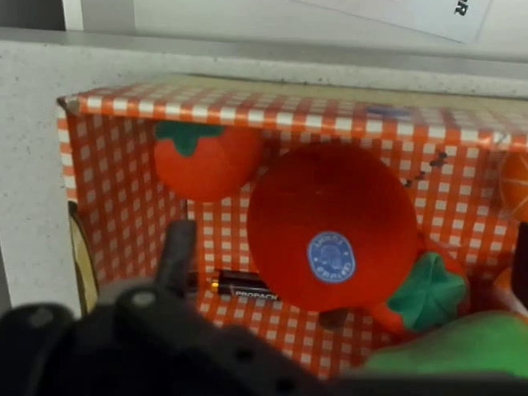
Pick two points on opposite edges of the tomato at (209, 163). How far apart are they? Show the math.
Actual span ≈ 5.3 cm
Endpoints: (153, 159), (260, 167)
Span in the image = √((260 − 153)² + (167 − 159)²) = 107 px
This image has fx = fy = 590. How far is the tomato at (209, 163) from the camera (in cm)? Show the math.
Depth = focal length × actual span / span in the image = 590 × 5.3 / 107 = 29.2 cm
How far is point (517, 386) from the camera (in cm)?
9.4
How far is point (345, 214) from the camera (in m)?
0.260
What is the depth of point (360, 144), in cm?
31.2
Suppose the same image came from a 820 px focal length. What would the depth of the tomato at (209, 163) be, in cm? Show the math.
Depth = focal length × actual span / span in the image = 820 × 5.3 / 107 = 40.6 cm
